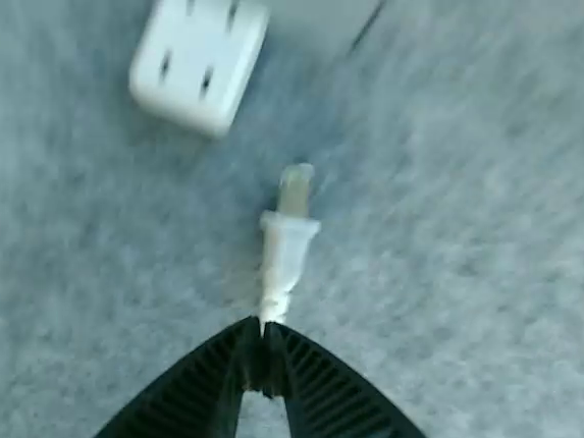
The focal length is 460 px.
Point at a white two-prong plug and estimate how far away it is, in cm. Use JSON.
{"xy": [286, 239], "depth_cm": 14.3}
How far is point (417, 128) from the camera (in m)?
0.17
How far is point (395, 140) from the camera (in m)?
0.17
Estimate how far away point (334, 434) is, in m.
0.09
